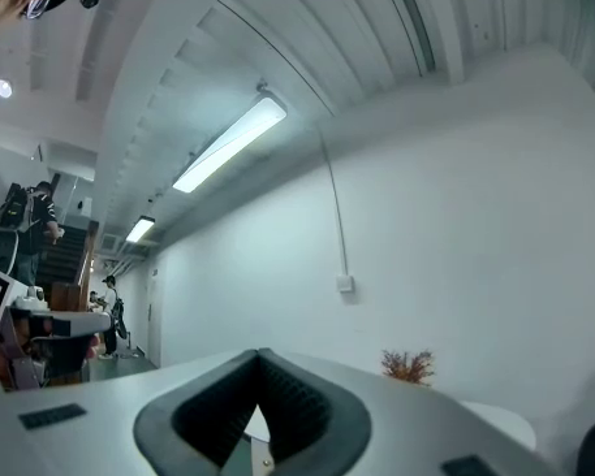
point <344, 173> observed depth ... 1.35 m
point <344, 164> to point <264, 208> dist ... 0.77 m
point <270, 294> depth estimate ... 1.47 m
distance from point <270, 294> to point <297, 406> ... 1.47 m
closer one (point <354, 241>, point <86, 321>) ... point <86, 321>
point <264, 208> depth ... 1.74 m
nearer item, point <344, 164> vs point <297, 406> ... point <297, 406>
